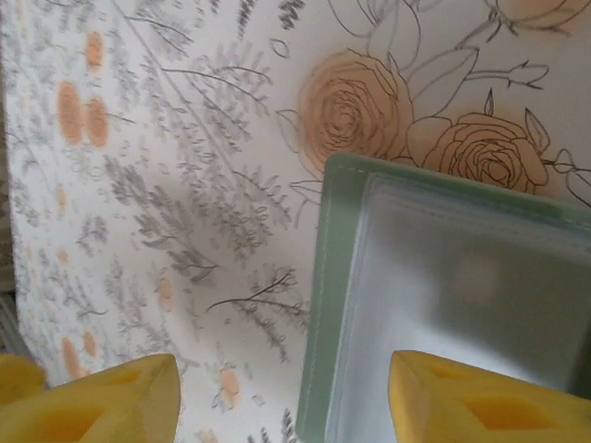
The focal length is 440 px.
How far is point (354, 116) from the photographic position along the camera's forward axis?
0.128m

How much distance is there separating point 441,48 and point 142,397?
9.9 centimetres

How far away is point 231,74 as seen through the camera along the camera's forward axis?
0.160 metres

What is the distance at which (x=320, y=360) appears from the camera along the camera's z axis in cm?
14.6

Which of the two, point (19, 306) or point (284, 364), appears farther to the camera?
point (19, 306)

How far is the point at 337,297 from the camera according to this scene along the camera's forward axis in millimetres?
133

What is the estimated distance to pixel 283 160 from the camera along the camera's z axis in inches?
5.91

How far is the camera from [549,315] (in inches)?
3.62

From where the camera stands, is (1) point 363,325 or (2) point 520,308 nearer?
(2) point 520,308

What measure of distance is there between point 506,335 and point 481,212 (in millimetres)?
28

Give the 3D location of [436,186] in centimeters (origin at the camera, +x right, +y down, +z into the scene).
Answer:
(3.3, -0.8, 10.4)

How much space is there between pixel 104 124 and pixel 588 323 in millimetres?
234

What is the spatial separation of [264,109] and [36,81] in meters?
0.237

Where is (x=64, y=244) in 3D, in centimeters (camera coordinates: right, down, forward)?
(-17.0, 1.7, 31.9)

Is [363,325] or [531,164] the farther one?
[363,325]

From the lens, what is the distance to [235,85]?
6.29 inches

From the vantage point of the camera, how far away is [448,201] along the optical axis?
0.332 feet

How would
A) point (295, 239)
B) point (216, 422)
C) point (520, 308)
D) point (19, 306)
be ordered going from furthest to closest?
point (19, 306) > point (216, 422) > point (295, 239) > point (520, 308)

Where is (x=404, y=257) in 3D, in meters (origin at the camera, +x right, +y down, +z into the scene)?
(0.027, 0.009, 0.113)

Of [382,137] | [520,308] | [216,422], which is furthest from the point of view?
[216,422]

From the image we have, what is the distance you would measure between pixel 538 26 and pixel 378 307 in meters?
0.077

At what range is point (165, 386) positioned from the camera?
8.4 centimetres
